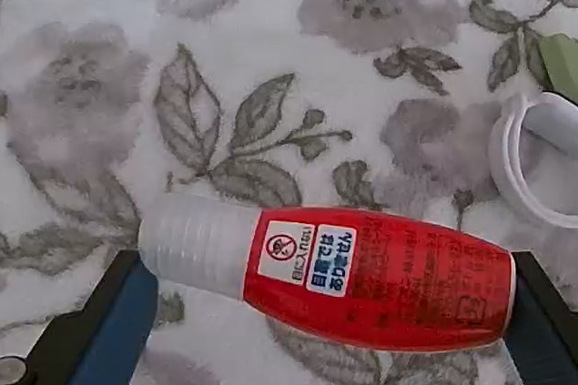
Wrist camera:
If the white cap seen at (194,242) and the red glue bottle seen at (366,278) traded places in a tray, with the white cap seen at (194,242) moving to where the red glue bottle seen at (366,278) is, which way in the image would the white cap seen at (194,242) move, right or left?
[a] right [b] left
[a] right
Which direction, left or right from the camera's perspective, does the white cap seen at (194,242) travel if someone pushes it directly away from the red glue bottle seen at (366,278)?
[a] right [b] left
[b] left
